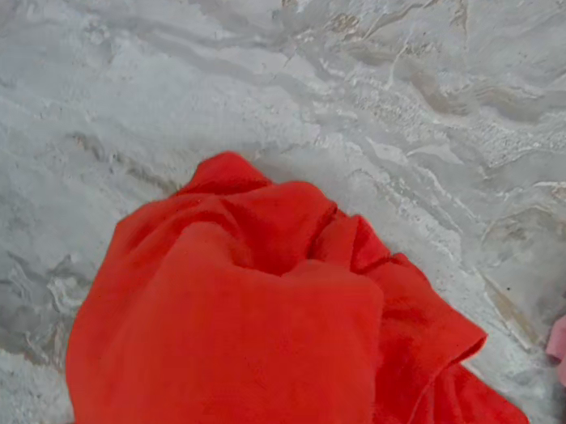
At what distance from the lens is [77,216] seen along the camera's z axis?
1.195 ft

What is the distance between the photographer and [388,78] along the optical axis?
0.407m

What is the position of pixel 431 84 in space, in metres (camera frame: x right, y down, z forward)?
(0.107, -0.081, 0.403)

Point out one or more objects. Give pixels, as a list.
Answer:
- cloth [240, 401]

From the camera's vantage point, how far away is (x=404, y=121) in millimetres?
389

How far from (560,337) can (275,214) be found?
176 millimetres

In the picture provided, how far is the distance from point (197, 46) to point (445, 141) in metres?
0.192

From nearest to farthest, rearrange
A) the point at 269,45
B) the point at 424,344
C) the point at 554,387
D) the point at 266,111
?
the point at 424,344
the point at 554,387
the point at 266,111
the point at 269,45

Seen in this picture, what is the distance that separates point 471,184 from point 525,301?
0.269 ft

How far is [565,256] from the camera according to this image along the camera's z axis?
13.13 inches

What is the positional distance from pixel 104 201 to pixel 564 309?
0.298 metres

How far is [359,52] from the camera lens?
41.9 cm

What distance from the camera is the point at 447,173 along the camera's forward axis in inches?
14.45

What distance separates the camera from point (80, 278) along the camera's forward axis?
34.3 cm

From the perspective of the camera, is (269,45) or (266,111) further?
(269,45)

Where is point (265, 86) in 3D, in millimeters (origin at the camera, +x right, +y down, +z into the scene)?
(-12, -79, 409)

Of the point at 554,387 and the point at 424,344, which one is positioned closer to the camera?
the point at 424,344

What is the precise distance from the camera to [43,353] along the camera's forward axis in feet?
1.052
